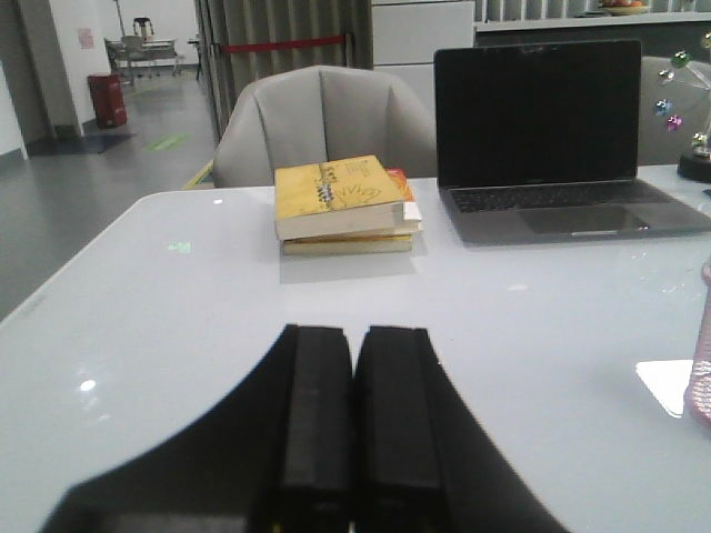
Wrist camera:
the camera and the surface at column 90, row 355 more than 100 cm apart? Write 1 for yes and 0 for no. 0
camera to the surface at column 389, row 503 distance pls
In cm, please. Close to 6.9 cm.
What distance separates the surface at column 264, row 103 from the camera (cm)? Depth: 111.1 cm.
